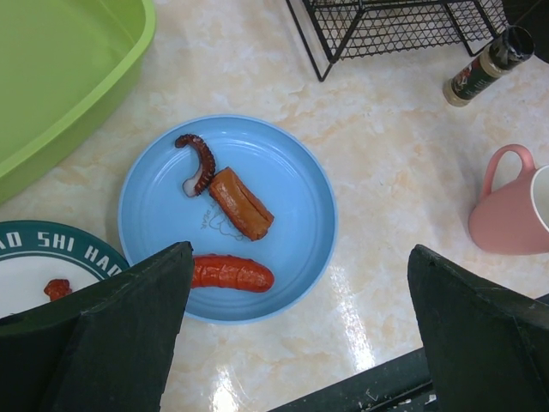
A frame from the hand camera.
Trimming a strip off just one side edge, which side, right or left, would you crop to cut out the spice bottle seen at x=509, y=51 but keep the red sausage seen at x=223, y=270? right
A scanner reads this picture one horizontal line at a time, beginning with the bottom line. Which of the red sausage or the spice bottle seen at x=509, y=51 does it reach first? the red sausage
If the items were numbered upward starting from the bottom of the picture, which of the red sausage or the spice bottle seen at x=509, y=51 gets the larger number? the spice bottle
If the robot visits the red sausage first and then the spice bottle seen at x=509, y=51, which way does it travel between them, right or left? right
